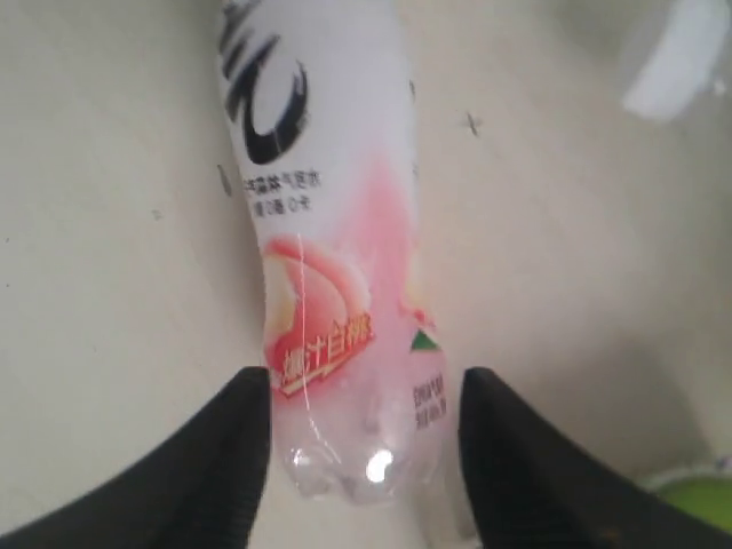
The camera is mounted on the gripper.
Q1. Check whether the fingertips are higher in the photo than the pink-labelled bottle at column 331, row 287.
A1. No.

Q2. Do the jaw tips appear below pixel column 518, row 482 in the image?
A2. No.

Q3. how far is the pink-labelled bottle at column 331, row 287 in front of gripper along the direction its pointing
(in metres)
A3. Approx. 0.062 metres.

